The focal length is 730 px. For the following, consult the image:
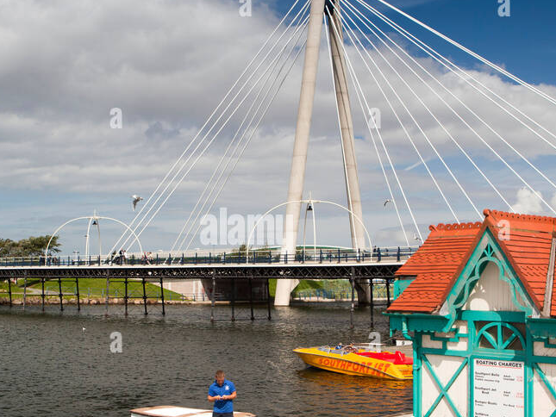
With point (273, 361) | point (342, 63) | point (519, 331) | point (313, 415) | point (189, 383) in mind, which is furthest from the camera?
point (342, 63)

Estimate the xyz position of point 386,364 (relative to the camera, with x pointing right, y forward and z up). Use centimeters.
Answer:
(599, 4013, -866)

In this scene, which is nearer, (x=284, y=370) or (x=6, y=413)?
(x=6, y=413)

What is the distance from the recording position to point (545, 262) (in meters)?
13.3

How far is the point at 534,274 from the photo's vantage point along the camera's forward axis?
12.8m

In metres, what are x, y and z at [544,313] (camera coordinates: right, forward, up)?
(4.43, 12.28, -1.76)

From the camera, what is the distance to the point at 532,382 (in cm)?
1246

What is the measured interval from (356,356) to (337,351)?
2.28 meters

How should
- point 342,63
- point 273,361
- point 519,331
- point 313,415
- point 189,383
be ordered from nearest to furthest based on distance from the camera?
point 519,331 → point 313,415 → point 189,383 → point 273,361 → point 342,63

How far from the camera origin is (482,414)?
12.9m

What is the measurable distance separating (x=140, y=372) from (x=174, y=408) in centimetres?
1859

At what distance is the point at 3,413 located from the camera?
1219 inches

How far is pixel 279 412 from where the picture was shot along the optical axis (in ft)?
103

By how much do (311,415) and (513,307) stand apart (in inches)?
765

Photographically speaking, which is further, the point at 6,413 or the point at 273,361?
the point at 273,361

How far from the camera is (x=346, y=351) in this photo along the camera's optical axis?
4382cm

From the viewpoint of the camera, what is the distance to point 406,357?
137 feet

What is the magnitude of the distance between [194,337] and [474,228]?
55957 millimetres

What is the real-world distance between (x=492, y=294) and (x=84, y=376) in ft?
111

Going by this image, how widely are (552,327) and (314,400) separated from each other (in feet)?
78.1

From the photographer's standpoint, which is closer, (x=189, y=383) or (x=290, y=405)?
(x=290, y=405)

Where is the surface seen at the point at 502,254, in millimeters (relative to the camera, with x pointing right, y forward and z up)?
(3896, 12915, -821)

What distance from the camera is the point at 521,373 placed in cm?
1259
